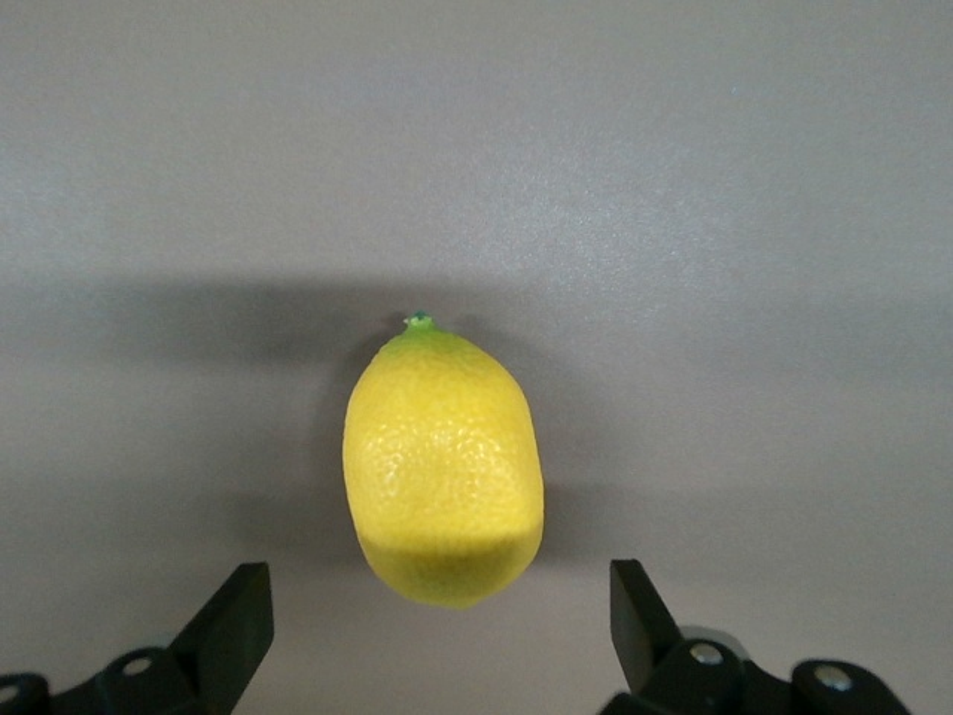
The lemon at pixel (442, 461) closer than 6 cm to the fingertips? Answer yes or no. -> yes
